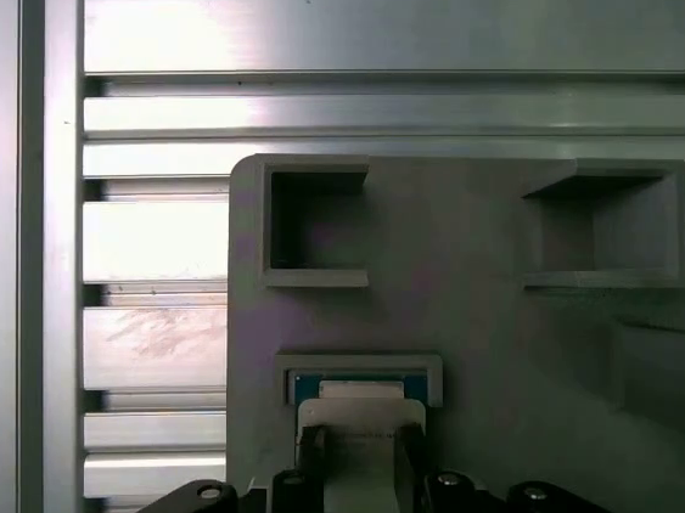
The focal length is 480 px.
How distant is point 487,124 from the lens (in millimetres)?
188

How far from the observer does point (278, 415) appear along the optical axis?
0.172 metres

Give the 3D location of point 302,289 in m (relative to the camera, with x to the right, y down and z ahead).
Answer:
(-0.015, 0.012, 0.176)

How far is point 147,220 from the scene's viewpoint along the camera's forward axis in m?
0.180

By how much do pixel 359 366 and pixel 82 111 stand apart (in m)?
0.142

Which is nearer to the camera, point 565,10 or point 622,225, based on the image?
point 622,225

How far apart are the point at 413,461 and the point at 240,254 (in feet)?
0.300

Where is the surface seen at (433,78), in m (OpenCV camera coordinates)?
(0.035, -0.069, 0.188)

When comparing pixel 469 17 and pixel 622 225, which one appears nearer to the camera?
pixel 622 225

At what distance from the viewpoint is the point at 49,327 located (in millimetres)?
177

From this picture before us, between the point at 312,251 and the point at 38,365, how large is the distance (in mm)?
111

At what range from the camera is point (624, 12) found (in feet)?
0.625

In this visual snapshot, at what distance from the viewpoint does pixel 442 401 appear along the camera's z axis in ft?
0.577

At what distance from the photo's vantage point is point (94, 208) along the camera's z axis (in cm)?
18.0

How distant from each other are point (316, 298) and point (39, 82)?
0.134m

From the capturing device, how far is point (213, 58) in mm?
183
